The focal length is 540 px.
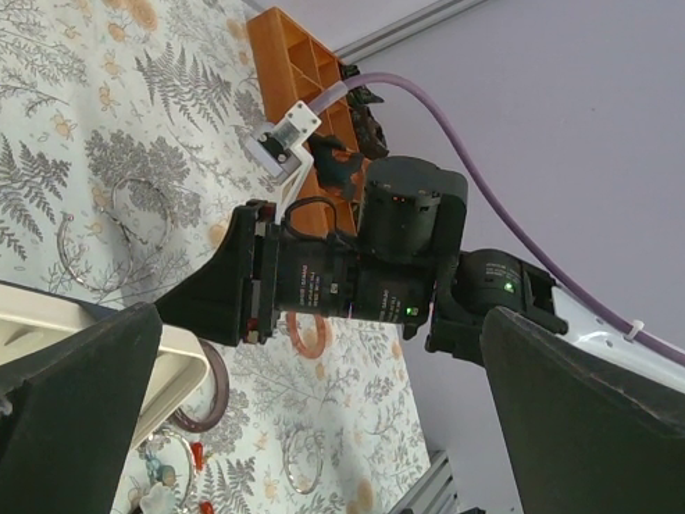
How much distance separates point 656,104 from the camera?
31.58 inches

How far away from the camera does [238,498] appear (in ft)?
1.520

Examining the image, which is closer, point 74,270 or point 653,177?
point 74,270

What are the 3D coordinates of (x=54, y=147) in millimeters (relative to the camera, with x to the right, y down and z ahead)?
(-214, -81, 392)

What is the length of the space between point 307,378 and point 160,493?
0.822 feet

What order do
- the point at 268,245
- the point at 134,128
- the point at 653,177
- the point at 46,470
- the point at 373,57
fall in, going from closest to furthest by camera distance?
1. the point at 46,470
2. the point at 268,245
3. the point at 134,128
4. the point at 653,177
5. the point at 373,57

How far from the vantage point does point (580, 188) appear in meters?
0.846

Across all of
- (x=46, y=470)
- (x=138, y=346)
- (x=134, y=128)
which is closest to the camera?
(x=46, y=470)

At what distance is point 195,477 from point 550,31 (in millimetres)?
830

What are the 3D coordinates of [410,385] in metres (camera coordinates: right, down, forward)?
(0.119, 0.225, 0.953)

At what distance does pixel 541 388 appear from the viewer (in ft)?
0.369

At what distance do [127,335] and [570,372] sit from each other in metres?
0.098

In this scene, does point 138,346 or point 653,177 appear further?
point 653,177

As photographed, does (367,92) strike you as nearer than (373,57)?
Yes

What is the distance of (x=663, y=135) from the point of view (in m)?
0.798

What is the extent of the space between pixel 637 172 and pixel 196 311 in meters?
0.708

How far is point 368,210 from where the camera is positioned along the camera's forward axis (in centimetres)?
35.5

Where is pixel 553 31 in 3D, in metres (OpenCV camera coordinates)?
(0.339, -0.362, 0.865)

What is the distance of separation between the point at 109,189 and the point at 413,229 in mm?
249

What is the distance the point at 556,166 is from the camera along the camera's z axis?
0.862 meters

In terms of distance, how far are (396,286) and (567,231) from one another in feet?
1.882

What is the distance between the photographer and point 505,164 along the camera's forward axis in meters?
0.895

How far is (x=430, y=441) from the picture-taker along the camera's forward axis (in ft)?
3.114
